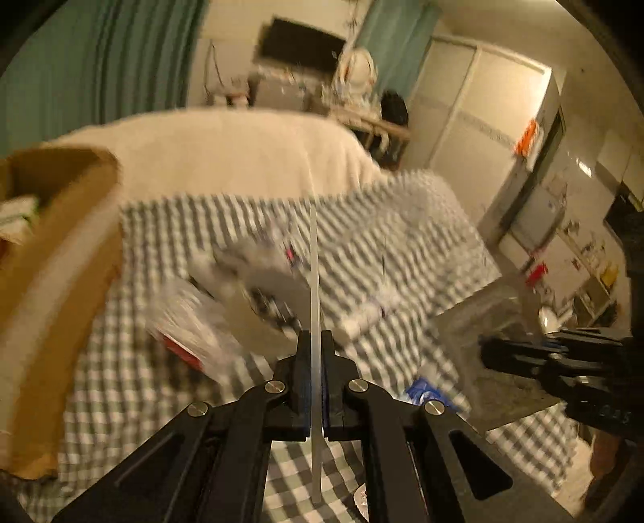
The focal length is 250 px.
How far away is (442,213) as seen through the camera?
37.6 centimetres

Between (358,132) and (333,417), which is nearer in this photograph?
(333,417)

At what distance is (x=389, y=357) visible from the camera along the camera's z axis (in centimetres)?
22.2

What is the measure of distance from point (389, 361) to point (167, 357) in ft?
0.680

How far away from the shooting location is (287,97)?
155.5cm

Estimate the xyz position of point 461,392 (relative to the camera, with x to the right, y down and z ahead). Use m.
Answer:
(0.151, 0.119, 0.198)

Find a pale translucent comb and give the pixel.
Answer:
(315, 273)

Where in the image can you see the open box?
(60, 249)

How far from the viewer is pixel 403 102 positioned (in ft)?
6.691

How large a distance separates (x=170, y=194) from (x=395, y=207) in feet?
1.199

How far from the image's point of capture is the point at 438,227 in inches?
14.26

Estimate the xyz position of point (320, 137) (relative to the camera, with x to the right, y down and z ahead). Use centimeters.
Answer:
(2.0, -35.5, 56.9)

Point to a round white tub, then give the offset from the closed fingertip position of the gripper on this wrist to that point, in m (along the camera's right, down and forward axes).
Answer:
[273, 285], offset (-0.035, -0.026, 0.095)

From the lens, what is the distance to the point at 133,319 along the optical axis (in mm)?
200

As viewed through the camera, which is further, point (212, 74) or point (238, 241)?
point (212, 74)

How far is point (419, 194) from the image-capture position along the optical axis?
40.5 cm

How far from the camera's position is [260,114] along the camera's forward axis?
0.520 m

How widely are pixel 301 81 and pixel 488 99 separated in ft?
5.557

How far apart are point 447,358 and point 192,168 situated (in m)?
0.453

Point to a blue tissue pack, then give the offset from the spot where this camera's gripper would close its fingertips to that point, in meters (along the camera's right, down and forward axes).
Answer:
(426, 392), offset (0.097, 0.064, 0.047)

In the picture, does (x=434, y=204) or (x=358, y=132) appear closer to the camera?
(x=434, y=204)
